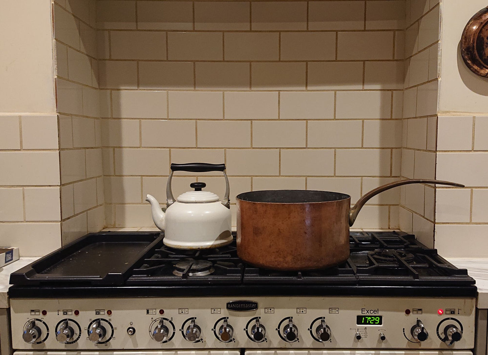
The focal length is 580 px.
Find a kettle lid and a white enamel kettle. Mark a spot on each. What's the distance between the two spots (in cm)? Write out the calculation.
Kettle lid: at (197, 194), depth ≈ 161.9 cm
White enamel kettle: at (194, 213), depth ≈ 157.1 cm
Difference in the image plane ≈ 4.9 cm
Depth difference = 161.9 - 157.1 = 4.8 cm
Distance = √(difference in the image plane² + depth difference²) = √(4.9² + 4.8²) = 6.9 cm
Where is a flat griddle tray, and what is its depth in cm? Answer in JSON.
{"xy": [91, 260], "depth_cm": 161.0}
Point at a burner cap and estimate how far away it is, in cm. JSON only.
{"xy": [193, 267], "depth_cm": 147.5}
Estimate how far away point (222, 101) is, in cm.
190.2
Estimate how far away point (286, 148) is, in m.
1.91
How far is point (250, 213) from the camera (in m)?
1.45
